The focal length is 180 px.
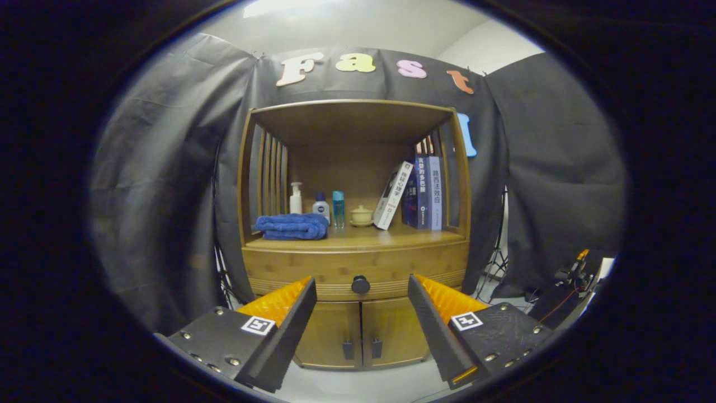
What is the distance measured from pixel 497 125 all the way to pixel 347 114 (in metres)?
1.10

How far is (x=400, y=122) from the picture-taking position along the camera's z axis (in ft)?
1.65

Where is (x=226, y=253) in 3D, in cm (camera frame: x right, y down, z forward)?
(-63.9, 24.2, 66.4)

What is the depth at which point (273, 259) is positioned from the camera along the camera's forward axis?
1.143ft

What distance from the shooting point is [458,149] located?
41.1 centimetres

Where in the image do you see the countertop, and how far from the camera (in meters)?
[391, 239], 0.431 meters

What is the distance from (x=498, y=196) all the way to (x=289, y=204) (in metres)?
1.16

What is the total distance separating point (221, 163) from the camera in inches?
25.12

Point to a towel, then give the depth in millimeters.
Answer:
(292, 226), 416 millimeters

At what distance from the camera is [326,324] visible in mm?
367

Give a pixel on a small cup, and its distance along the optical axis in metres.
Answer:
(361, 215), 0.624 metres

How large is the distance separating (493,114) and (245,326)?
146.2 centimetres

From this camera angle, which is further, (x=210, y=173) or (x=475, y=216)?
(x=475, y=216)

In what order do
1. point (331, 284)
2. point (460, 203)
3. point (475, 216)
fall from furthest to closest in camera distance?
point (475, 216), point (460, 203), point (331, 284)

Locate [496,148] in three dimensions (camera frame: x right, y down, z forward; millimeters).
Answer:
(840, -433, 855)

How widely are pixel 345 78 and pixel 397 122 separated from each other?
613 mm

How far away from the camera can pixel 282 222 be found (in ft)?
1.38

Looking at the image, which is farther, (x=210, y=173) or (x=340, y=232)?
(x=210, y=173)

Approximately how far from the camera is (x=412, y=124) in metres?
0.51

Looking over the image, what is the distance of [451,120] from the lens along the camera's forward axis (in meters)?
0.42

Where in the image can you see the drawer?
(313, 268)
